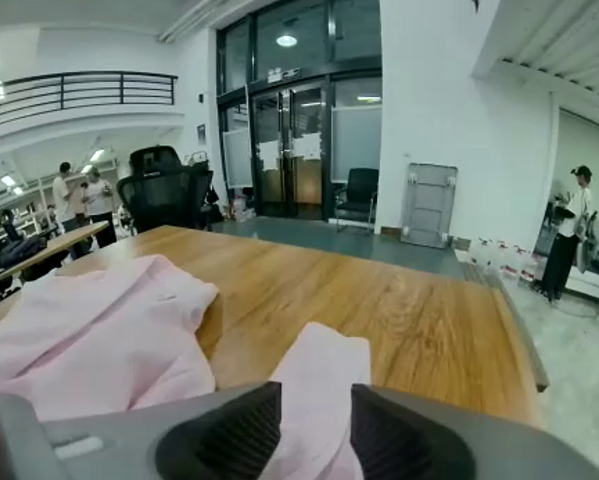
In this image, which is closer: pixel x=254, y=106 or the sleeve at x=319, y=372?
Answer:
The sleeve at x=319, y=372
How far is pixel x=161, y=126 beyond pixel x=142, y=151 as seen from the camera? A rough figure will do.
Answer:
3.3 meters
Compute the depth of pixel x=400, y=273 in camera coordinates. A rough figure will do.
Answer:
0.3 meters
What distance separates pixel x=452, y=139 from the camera? A rough figure will do.
Answer:
2.3 meters
Which is nearer to us in this shot, pixel x=282, y=301 or pixel x=443, y=207?
Answer:
Pixel x=282, y=301
Estimate the distance that separates pixel x=142, y=151 and pixel x=452, y=139. A rough figure will do.
Answer:
3.2 meters
